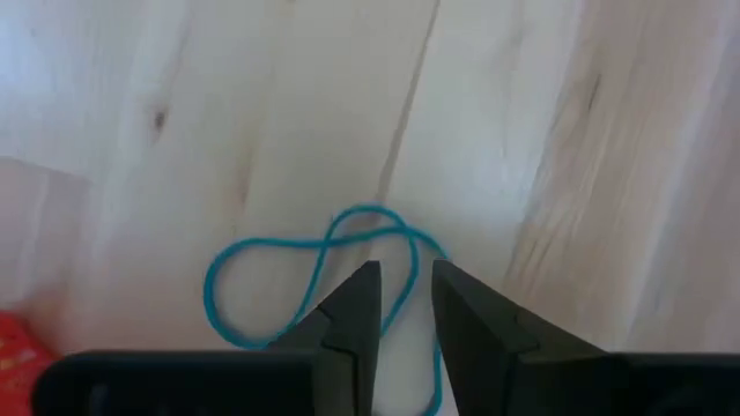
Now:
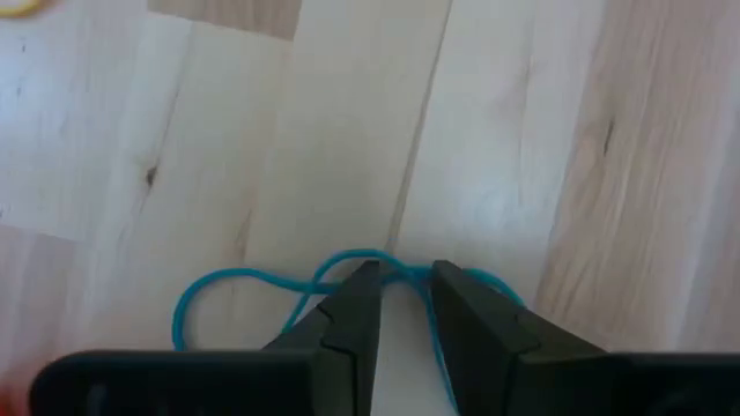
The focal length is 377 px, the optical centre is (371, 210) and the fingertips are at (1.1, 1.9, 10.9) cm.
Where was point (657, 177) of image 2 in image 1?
[635, 136]
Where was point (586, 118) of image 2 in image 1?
[573, 79]
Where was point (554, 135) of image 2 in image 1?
[541, 97]
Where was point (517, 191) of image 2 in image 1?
[502, 152]
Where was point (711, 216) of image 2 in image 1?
[681, 177]
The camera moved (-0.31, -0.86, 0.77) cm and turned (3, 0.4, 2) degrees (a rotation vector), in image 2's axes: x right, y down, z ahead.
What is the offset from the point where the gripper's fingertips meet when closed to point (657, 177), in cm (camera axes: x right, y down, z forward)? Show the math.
Match in image 1: (635, 136)
Lens distortion: small
With the camera's turn undone = (635, 136) rotated by (-3, -0.4, -2) degrees = (626, 148)
Shift in x = 626 - 657 = -31 px
Pixels from centre = 626 - 371 = 255 px
Depth = (focal length * move right - pixels from centre * move ahead) / shift = (377 * (-0.31) - 255 * 0.77) / (-31) = (-116.87 - 196.35) / (-31) = -313.22 / (-31) = 10.1 cm
Right of the camera = (x - centre x) * depth / focal length = (657 - 371) * 10.1 / 377 = 7.7 cm
Down from the camera = (y - centre y) * depth / focal length = (177 - 210) * 10.1 / 377 = -0.9 cm
From the fingertips = (right, down, depth) - fingertips = (7.7, -0.9, 10.1) - (1.1, 1.9, 10.9) = (6.6, -2.8, -0.8) cm
Between the fingers? no
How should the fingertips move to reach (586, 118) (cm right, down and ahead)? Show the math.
Match in image 1: (573, 79)
Lens distortion: small
With the camera's turn undone = (573, 79) rotated by (-3, -0.4, -2) degrees = (562, 94)
Shift in x = 562 - 586 = -24 px
Pixels from centre = 562 - 371 = 191 px
Depth = (focal length * move right - pixels from centre * move ahead) / shift = (377 * (-0.31) - 191 * 0.77) / (-24) = (-116.87 - 147.07) / (-24) = -263.94 / (-24) = 11.0 cm
Right of the camera = (x - centre x) * depth / focal length = (586 - 371) * 11.0 / 377 = 6.3 cm
Down from the camera = (y - centre y) * depth / focal length = (118 - 210) * 11.0 / 377 = -2.7 cm
From the fingertips = (right, down, depth) - fingertips = (6.3, -2.7, 11.0) - (1.1, 1.9, 10.9) = (5.2, -4.6, 0.1) cm
Between the fingers? no
